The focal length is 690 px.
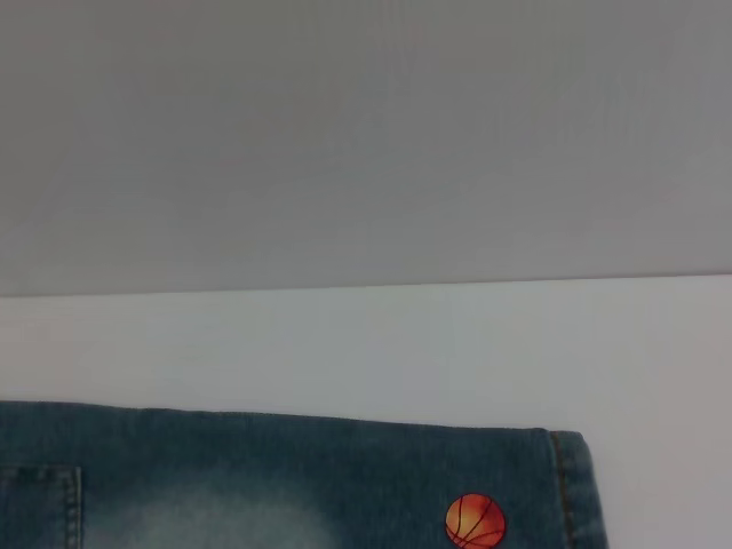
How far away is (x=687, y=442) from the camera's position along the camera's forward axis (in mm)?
347

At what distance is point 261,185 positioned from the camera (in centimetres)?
40.1

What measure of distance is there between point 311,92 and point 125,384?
21.3 cm

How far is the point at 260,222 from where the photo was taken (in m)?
0.424

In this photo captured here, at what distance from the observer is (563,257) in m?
0.429

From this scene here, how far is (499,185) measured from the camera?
0.389 m

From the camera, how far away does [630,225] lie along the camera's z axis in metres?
0.405

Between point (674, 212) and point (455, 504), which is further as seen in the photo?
point (674, 212)

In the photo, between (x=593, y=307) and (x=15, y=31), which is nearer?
(x=15, y=31)

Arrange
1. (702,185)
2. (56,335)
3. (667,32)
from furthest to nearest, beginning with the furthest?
1. (56,335)
2. (702,185)
3. (667,32)

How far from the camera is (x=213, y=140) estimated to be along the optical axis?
38.0 centimetres

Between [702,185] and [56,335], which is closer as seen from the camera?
[702,185]

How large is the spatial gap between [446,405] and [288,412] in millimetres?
89

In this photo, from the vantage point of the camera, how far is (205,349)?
43.9 centimetres

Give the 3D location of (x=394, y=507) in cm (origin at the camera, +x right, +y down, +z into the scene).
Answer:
(1.0, 11.0, 33.2)

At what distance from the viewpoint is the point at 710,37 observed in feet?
1.039

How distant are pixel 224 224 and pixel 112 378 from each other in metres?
0.117

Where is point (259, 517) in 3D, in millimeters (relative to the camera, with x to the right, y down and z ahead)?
(-55, 117, 337)

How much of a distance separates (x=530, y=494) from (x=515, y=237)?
156 millimetres

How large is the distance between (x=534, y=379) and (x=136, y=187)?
10.04 inches

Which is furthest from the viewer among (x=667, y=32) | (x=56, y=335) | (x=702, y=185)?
(x=56, y=335)

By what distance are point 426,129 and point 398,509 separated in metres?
0.192

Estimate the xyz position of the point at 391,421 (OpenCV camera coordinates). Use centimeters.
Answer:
(1.0, 8.0, 37.9)
